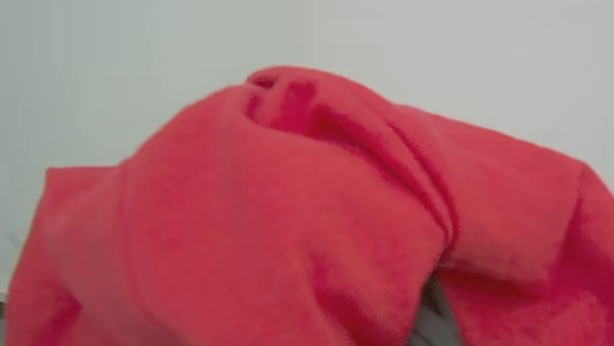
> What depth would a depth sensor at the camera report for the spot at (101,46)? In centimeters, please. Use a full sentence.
The distance between the lens and the spot at (101,46) is 66.4 cm.
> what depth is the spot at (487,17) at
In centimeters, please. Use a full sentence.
The distance from the camera to the spot at (487,17) is 44.6 cm.
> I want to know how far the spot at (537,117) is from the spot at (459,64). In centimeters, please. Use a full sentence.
The straight-line distance between the spot at (537,117) and the spot at (459,64) is 9.2 cm.
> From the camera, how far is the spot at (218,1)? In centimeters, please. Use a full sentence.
The photo places the spot at (218,1) at a depth of 56.9 cm.
